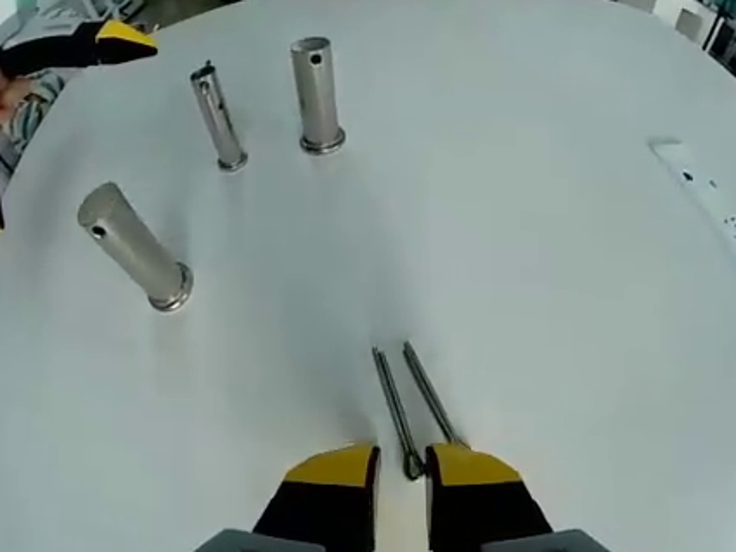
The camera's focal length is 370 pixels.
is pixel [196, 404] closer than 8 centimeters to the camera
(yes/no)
no
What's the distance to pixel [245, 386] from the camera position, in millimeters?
Roughly 136 millimeters.
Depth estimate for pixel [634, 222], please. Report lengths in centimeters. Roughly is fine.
Maybe 17 centimeters.
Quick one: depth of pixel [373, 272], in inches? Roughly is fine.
6 inches.
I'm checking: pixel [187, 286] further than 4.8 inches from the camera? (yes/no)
yes
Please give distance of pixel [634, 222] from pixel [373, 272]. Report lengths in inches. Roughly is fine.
I'd say 6 inches.
